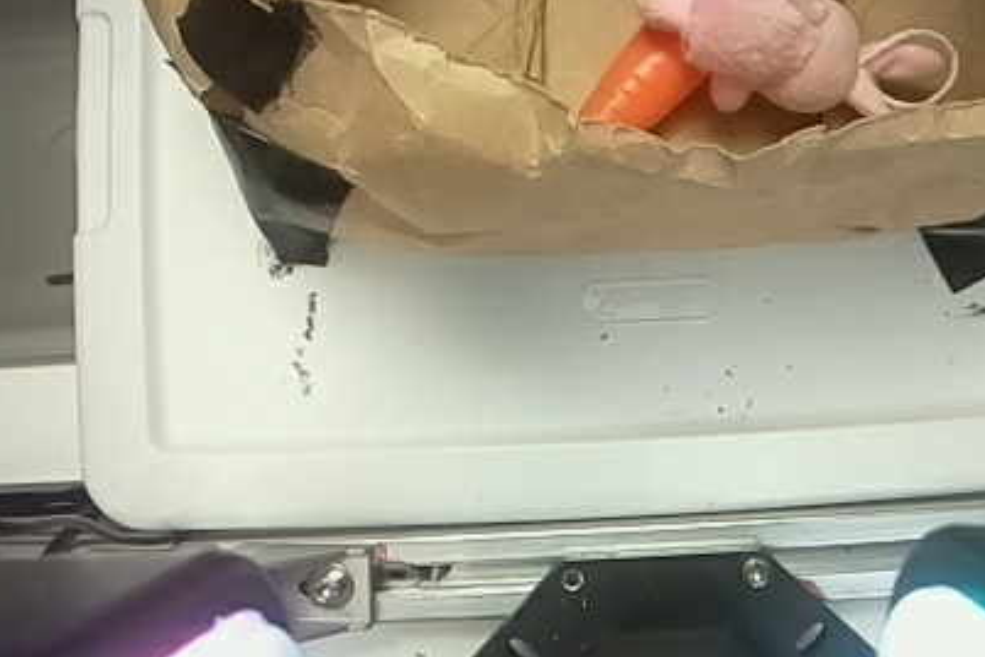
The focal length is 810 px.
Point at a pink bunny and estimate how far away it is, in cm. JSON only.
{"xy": [768, 28], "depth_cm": 23.5}
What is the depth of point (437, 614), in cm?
27.4
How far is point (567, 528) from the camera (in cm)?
27.5
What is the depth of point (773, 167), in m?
0.152
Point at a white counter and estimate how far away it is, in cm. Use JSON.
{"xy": [675, 381], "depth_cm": 27.7}
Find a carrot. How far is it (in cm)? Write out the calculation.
Pixel: (645, 84)
Edges: (613, 66), (674, 112)
Apparent size = √((674 − 613)² + (112 − 66)²) = 76 px
Real size ≈ 2.5 cm
Depth = focal length × real size ÷ apparent size = 810 × 2.5 ÷ 76 = 26.6 cm
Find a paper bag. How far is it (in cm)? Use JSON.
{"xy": [430, 160], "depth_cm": 16.5}
